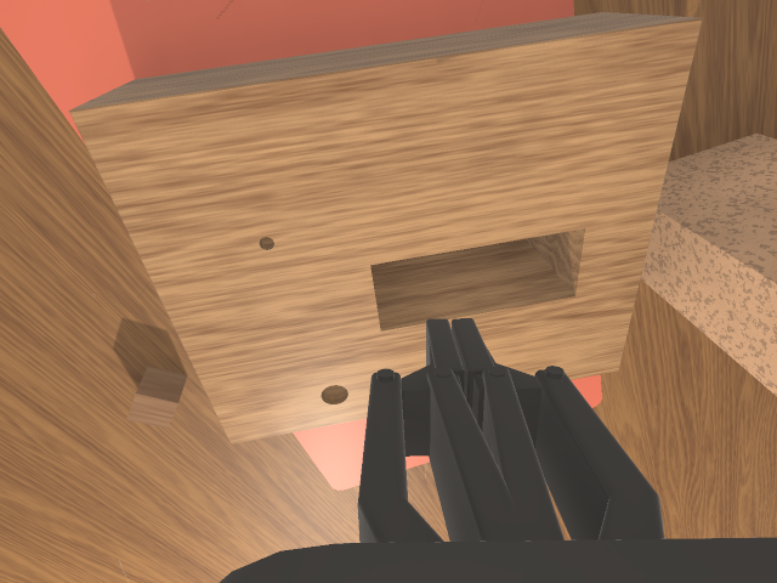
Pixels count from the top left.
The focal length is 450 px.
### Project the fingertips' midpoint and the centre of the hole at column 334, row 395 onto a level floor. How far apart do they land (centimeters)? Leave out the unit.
7.6

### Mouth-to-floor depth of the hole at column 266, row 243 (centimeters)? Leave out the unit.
0.4

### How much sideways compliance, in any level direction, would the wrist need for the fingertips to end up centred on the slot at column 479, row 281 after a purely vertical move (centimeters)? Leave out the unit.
2.5

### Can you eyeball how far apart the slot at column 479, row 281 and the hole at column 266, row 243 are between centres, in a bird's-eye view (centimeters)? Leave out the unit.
9.2

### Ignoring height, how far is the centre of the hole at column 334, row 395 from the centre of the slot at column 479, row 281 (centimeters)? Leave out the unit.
9.1

